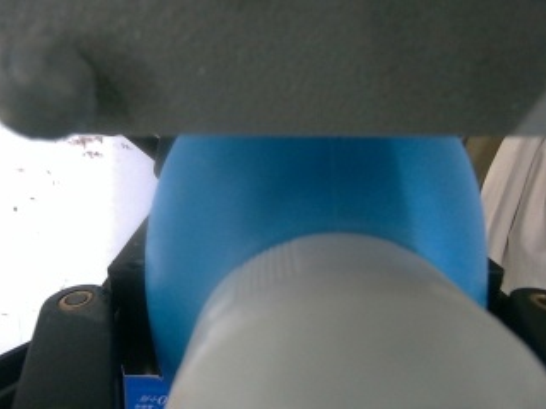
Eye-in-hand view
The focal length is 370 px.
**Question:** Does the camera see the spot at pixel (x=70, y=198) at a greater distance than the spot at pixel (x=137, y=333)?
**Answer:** yes

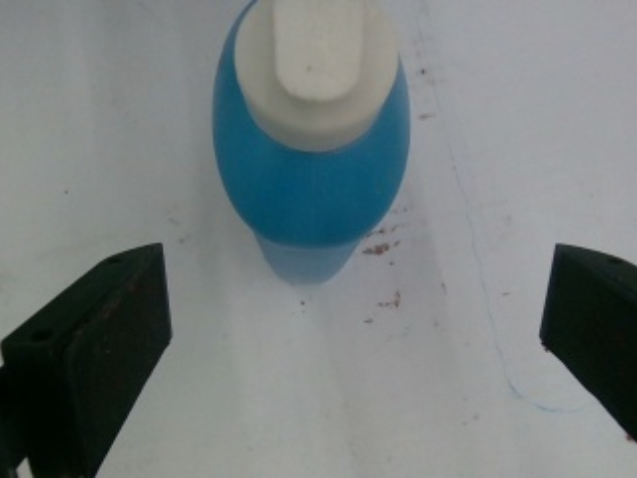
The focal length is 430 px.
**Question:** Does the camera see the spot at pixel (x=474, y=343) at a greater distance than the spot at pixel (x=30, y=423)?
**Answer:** yes

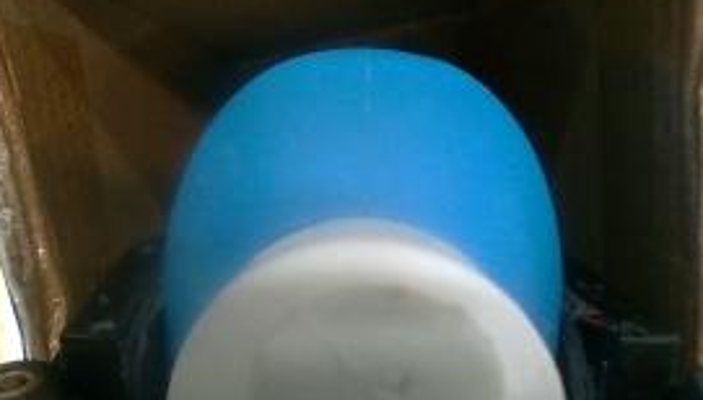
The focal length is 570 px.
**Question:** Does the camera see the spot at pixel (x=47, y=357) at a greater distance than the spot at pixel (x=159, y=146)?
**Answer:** no

